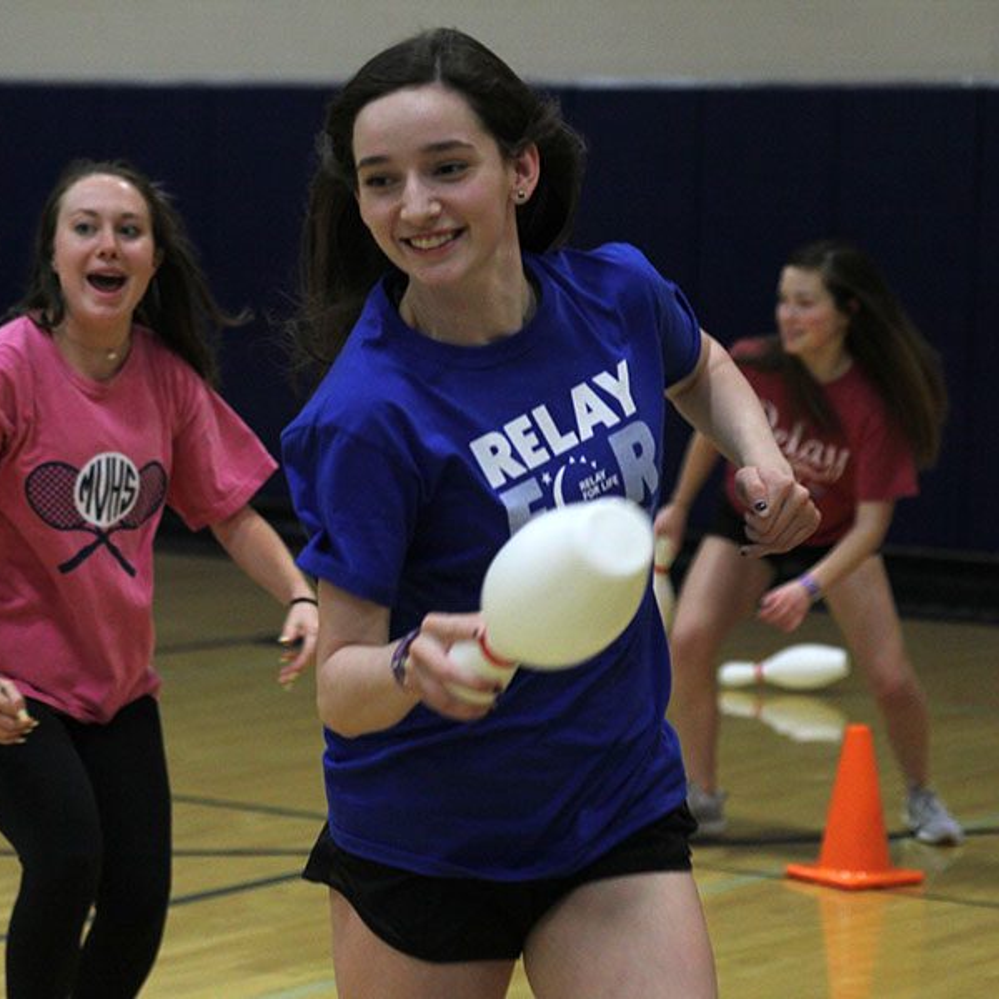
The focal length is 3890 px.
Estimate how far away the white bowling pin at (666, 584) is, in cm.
1046.6
